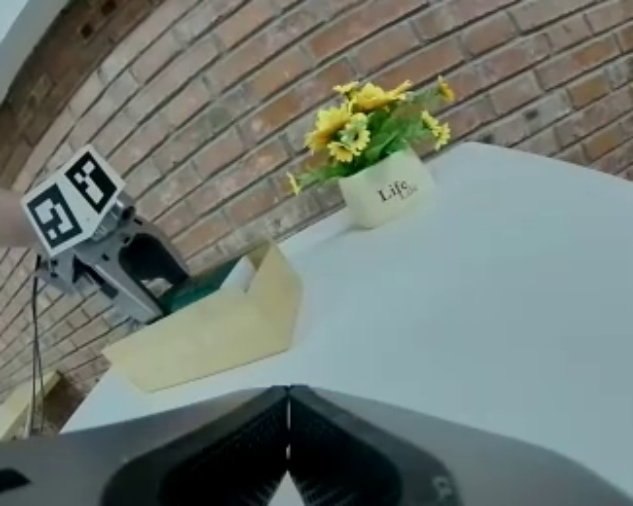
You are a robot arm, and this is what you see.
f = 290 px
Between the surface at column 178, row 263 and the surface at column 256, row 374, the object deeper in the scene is the surface at column 178, row 263.
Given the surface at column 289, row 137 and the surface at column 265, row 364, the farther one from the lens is the surface at column 289, row 137.
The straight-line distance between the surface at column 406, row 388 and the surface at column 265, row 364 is 14.2 cm.
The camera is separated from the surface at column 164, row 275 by 34.4 cm.
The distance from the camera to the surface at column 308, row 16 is 43.6 cm.
